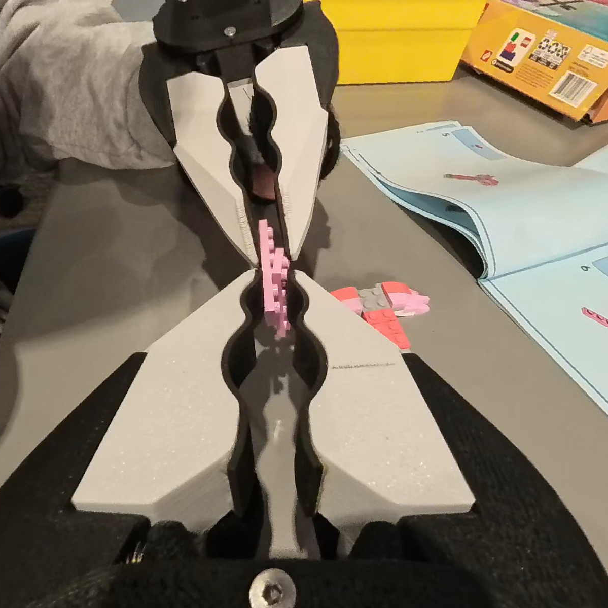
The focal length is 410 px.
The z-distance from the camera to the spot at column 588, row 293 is 252 mm.
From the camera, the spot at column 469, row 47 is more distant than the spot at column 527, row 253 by 223 mm.
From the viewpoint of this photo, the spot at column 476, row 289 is 248 mm away.
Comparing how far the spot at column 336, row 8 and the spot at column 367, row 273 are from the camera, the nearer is the spot at column 367, row 273.
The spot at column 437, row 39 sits 423 mm from the camera.
